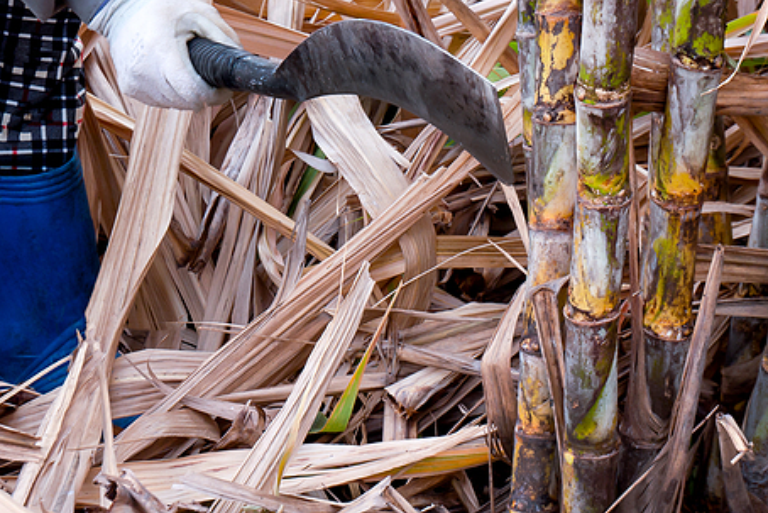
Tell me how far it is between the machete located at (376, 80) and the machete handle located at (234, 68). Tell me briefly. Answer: It's about 0.14 m.
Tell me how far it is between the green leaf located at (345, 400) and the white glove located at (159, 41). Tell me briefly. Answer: It's about 0.44 m.
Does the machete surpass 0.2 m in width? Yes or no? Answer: no
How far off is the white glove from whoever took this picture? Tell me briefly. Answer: The depth is 1.39 m.
